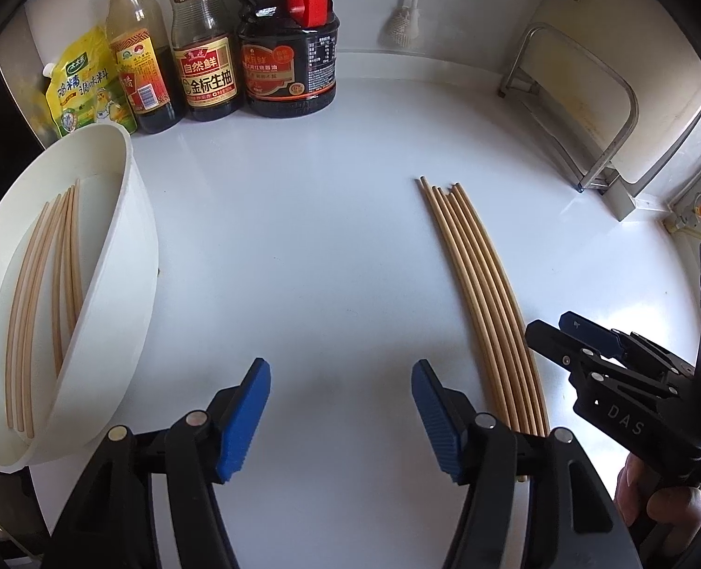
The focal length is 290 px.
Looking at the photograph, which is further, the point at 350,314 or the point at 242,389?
the point at 350,314

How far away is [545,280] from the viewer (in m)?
0.20

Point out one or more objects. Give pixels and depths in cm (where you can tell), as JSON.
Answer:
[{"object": "white oval tray", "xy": [123, 277], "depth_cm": 11.1}, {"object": "metal rack", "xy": [588, 115]}, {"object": "yellow pouch", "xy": [83, 94]}]

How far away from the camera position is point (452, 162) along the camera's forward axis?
0.25 meters

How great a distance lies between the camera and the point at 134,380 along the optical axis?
0.470 feet

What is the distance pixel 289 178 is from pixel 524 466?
9.32 inches

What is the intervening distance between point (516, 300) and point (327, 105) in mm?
268

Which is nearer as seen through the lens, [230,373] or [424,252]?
[230,373]

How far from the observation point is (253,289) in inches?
7.03

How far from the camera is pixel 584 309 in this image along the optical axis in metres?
0.20

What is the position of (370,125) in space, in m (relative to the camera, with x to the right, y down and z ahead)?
(0.022, -0.164, 0.261)

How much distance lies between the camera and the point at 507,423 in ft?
0.49

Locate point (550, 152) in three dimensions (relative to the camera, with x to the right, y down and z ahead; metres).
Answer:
(0.281, -0.185, 0.294)

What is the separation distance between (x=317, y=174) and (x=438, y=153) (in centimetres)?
12.3

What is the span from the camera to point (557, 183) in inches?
10.39

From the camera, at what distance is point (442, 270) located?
0.645 ft

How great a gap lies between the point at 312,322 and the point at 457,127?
0.28 meters

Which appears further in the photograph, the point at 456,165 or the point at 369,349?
the point at 456,165
